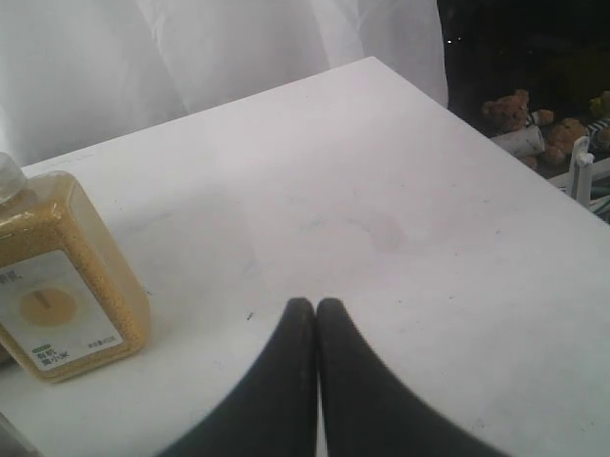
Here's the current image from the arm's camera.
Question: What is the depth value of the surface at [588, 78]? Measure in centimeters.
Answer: Estimated at 193.9 cm.

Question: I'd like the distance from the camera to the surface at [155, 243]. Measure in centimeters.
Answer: I'd say 46.3 cm.

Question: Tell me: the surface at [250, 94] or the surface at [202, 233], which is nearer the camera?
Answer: The nearer one is the surface at [202, 233].

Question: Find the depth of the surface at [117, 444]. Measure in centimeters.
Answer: The camera is 30.0 cm from the surface at [117, 444].

